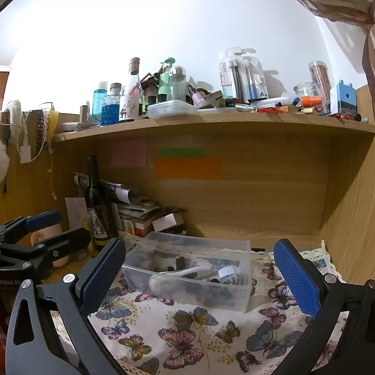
Camera distance of the shelf at (215,120)? Answer in centimeters. Format: JSON
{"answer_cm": 25.9}
20 centimeters: is the surface at (288,213) farther than that from the camera? Format: JSON
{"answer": true}
Range to the dark wine bottle at (98,208)? Answer in centimeters. Format: JSON
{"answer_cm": 41.7}
please estimate depth for the butterfly cloth at (192,337)
Answer in centimeters. Format: JSON
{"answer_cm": 21.6}
I'd like to know which is nearer the camera: the surface at (163,267) or the surface at (264,278). Format: JSON
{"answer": "surface at (264,278)"}
distance from the shelf at (215,120) to the small white cube at (227,272)? Answer in centimeters. Format: JSON
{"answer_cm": 29.6}
What's the depth of the small white cube at (227,272) in this frame? Answer in centimeters. Format: JSON
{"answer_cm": 33.7}
How far is the surface at (223,215) from where the picture was taken? Answer in centimeters. Format: JSON
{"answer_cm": 51.3}
